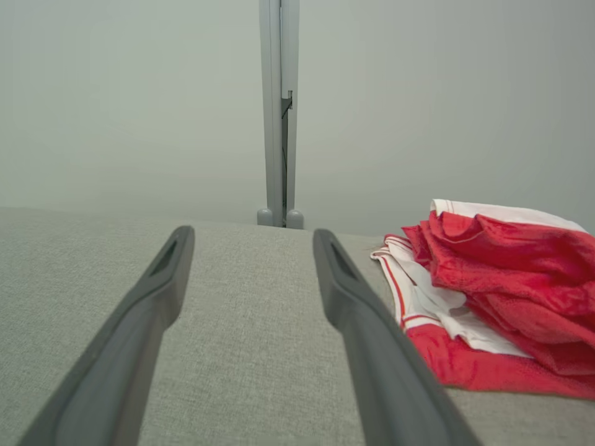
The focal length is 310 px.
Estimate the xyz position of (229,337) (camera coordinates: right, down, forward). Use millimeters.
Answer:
(-56, 93, 245)

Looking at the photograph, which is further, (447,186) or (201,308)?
(447,186)

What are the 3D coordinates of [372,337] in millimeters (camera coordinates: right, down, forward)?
(18, 27, 77)

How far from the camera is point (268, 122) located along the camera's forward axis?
626 mm

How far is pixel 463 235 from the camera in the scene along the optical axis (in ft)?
0.80

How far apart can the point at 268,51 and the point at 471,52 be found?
0.35 m

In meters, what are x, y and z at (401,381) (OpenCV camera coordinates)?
(0.022, 0.034, 0.068)

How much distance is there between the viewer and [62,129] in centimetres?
68.6

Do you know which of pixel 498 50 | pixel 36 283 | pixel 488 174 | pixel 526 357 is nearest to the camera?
pixel 526 357

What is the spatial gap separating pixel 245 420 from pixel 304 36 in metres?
0.58

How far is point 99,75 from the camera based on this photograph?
0.61 m

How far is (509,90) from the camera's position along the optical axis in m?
0.56

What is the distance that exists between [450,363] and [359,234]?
51.0 centimetres

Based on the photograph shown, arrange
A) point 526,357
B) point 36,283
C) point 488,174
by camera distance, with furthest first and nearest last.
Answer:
point 488,174
point 36,283
point 526,357

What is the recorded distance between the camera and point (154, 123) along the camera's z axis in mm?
650

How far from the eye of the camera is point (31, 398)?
188 mm

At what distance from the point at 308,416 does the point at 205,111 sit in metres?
0.60

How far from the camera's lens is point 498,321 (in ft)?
0.79

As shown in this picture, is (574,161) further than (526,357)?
Yes

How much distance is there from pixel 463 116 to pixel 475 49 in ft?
0.35

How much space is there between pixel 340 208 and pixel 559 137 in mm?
404

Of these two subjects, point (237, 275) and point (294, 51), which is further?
point (294, 51)

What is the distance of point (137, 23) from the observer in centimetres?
55.2
